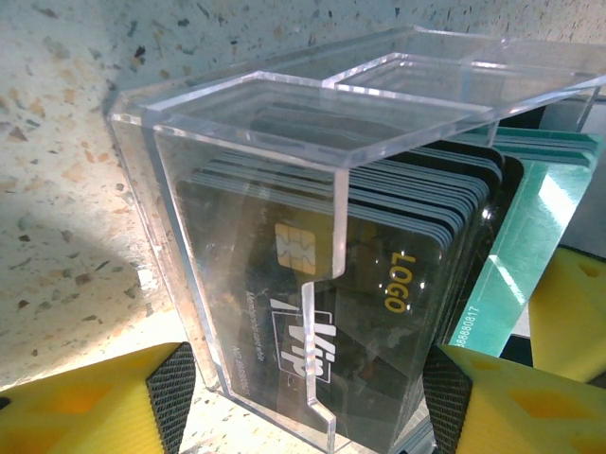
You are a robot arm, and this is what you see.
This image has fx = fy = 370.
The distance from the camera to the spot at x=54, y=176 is 2.7 inches.
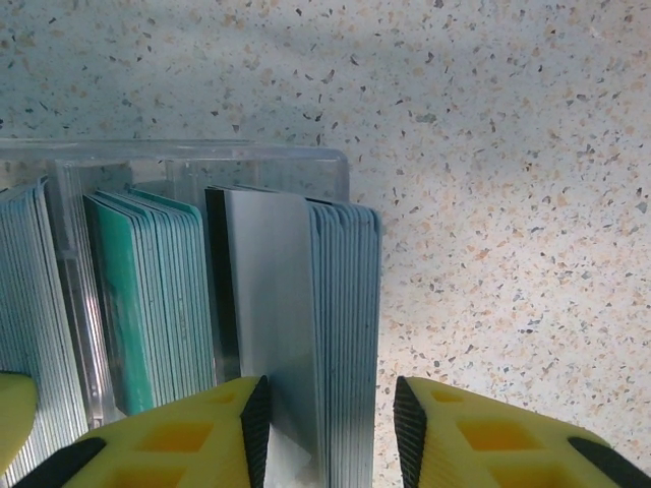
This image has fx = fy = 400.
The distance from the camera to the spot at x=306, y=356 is 3.1 inches.
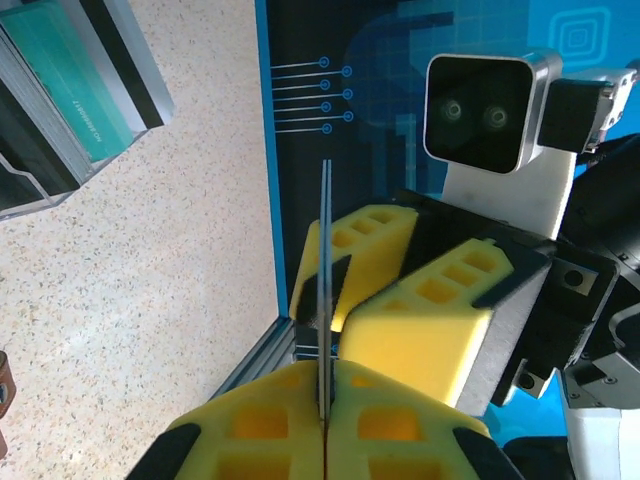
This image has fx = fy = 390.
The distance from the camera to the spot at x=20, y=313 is 10.0 inches.
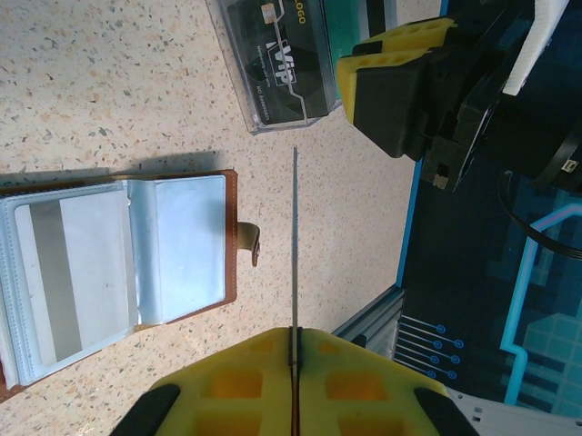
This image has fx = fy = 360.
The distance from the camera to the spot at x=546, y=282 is 24.7 inches.
